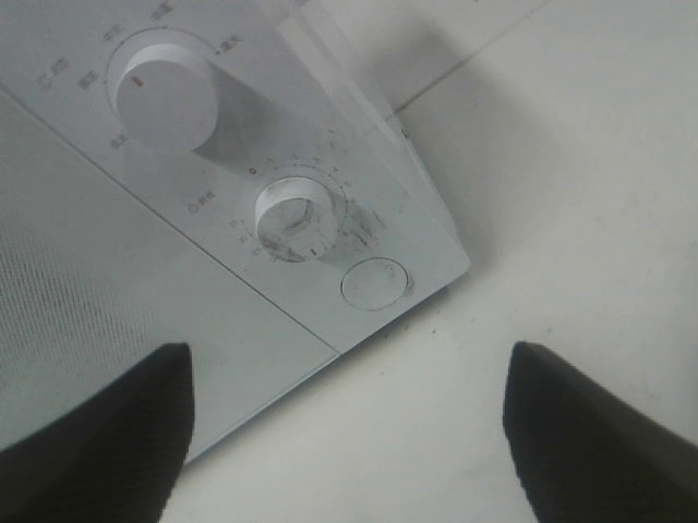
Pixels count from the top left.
Using the camera's axis convention (x forward, y left, z up), give the vector in centimetres that goes from the gripper's fingertips to the round button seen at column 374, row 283. [16.5, -1.3, 0.8]
If the gripper had to move its fingertip point to the dial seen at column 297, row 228, what x, y, z displacement in centimetres along the camera axes (x forward, y left, z up) would that be? [11.9, 2.3, 3.7]
